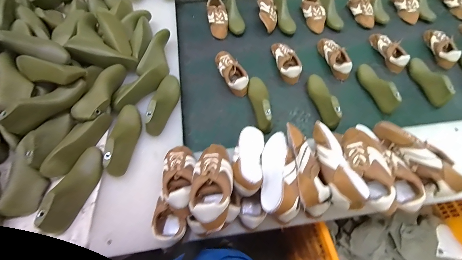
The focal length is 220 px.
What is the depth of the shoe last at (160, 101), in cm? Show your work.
Edge pixels: (176, 78), (147, 132)
Physical size parallel to the image plane ≈ 19.6 cm
Size in pixels = √((176 − 147)² + (132 − 78)²) = 61 px
Distance from the camera = focal length × physical size ÷ size in pixels = 220 × 19.6 ÷ 61 = 70.7 cm
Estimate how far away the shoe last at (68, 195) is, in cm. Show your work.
Edge pixels: (98, 148), (43, 232)
Physical size parallel to the image plane ≈ 25.9 cm
Size in pixels = √((98 − 43)² + (232 − 148)²) = 100 px
Distance from the camera = focal length × physical size ÷ size in pixels = 220 × 25.9 ÷ 100 = 57.0 cm
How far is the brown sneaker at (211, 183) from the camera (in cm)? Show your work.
Edge pixels: (218, 144), (206, 232)
Physical size parallel to the image plane ≈ 20.5 cm
Size in pixels = √((218 − 206)² + (232 − 144)²) = 89 px
Distance from the camera = focal length × physical size ÷ size in pixels = 220 × 20.5 ÷ 89 = 50.7 cm
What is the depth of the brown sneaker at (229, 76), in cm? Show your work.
Edge pixels: (219, 52), (246, 93)
Physical size parallel to the image plane ≈ 19.4 cm
Size in pixels = √((246 − 219)² + (93 − 52)²) = 49 px
Distance from the camera = focal length × physical size ÷ size in pixels = 220 × 19.4 ÷ 49 = 87.1 cm
